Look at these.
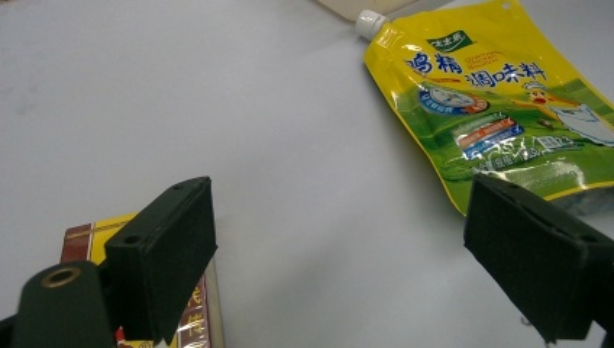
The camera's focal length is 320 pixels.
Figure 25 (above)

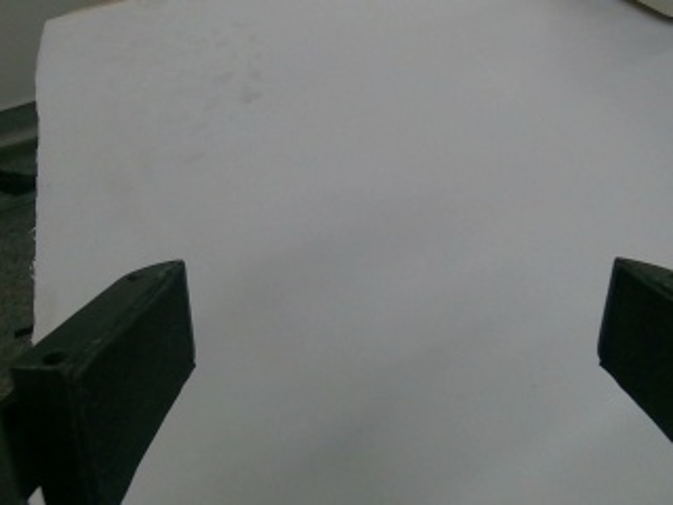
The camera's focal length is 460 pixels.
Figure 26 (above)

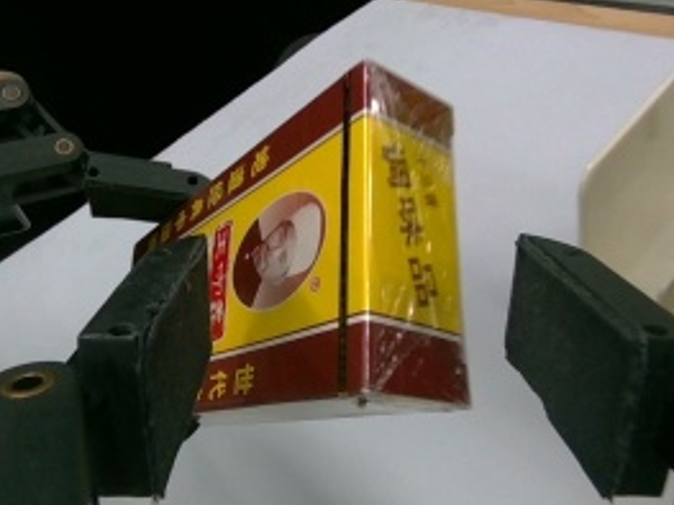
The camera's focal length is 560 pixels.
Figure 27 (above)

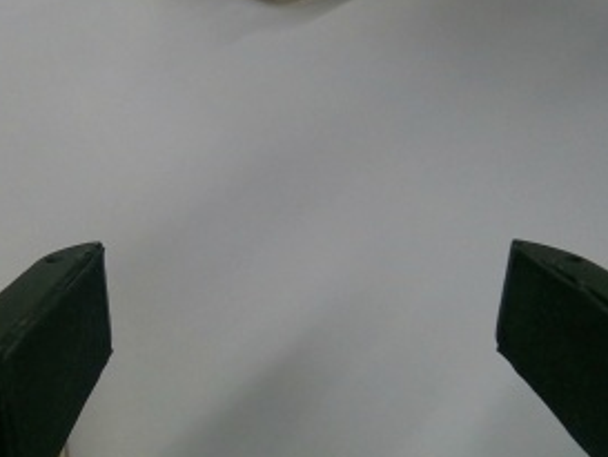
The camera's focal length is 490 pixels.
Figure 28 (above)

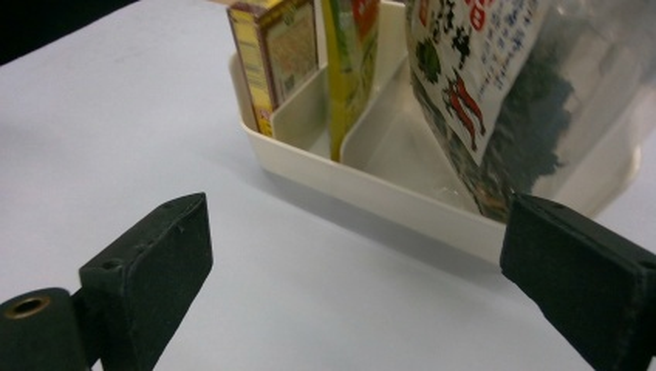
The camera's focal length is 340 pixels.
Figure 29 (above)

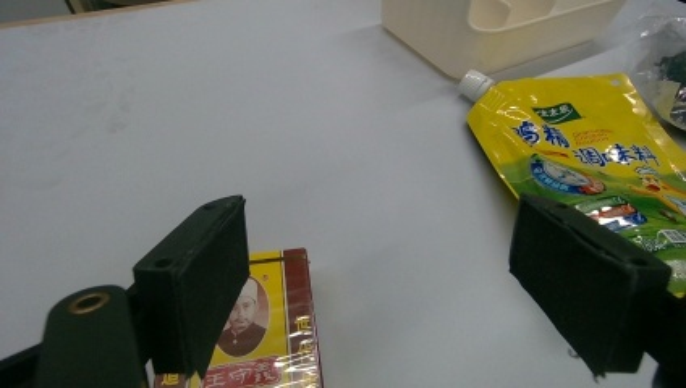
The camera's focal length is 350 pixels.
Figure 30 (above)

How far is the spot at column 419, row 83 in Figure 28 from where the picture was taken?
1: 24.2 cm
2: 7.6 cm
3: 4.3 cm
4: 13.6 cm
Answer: 1
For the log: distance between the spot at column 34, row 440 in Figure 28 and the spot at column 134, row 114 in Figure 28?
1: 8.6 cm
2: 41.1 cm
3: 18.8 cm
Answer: 3
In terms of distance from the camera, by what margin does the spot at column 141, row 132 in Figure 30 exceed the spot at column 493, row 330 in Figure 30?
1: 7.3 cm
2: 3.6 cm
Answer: 1
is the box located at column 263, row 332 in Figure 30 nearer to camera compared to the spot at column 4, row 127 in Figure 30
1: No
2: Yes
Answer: 2
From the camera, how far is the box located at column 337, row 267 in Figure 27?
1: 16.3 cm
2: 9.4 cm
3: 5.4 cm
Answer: 2
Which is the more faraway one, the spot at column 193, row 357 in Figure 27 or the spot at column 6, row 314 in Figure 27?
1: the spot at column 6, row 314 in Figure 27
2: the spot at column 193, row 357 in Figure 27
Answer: 1
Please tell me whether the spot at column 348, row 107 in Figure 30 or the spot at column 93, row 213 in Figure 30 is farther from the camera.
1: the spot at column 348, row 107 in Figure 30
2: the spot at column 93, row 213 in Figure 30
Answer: 1
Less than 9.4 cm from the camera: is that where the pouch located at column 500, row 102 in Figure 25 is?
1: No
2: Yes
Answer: 1
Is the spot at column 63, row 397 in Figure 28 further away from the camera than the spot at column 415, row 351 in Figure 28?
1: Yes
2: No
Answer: 2
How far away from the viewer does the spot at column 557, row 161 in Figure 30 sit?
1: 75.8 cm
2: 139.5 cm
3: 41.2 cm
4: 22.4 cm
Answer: 4
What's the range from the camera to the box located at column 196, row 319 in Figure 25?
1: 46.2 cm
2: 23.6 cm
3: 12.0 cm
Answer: 3
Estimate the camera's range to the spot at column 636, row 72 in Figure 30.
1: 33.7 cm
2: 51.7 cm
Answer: 1
